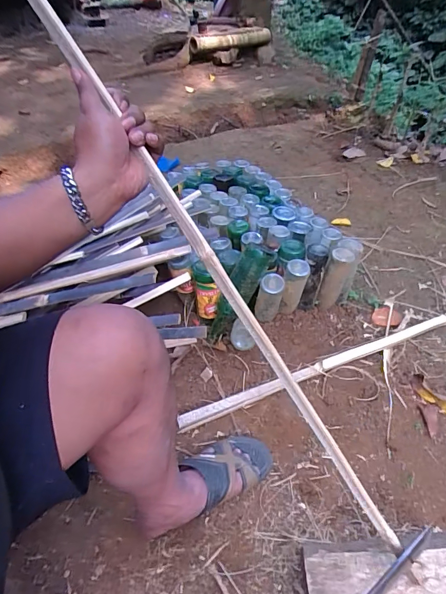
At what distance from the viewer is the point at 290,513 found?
0.75m

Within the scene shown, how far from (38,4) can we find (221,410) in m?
0.75

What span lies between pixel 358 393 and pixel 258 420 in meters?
0.25

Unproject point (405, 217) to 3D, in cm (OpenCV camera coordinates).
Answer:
(69.7, -30.6, 147.2)

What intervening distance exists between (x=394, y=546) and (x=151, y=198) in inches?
33.96

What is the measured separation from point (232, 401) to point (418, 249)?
0.90m

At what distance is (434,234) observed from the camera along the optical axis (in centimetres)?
139.3

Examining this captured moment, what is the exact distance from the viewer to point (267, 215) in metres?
1.13

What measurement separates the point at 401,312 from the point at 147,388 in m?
0.87

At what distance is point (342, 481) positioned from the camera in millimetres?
785

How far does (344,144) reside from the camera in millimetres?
2013

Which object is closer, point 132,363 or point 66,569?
point 132,363

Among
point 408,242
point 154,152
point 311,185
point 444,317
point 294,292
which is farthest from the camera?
point 311,185

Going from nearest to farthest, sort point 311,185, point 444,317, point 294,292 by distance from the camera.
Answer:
1. point 294,292
2. point 444,317
3. point 311,185

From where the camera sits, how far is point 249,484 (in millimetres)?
748

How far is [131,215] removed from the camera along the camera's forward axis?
1.02m

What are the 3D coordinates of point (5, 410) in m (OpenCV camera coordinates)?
(-0.226, 0.117, 0.402)

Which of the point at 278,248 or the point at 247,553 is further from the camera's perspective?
the point at 278,248

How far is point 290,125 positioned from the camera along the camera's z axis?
2223 millimetres

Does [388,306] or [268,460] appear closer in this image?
[268,460]

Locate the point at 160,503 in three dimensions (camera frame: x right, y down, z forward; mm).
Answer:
(-103, 338, 638)

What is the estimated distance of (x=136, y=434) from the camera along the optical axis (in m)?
0.49

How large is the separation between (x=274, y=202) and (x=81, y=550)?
96.4 centimetres
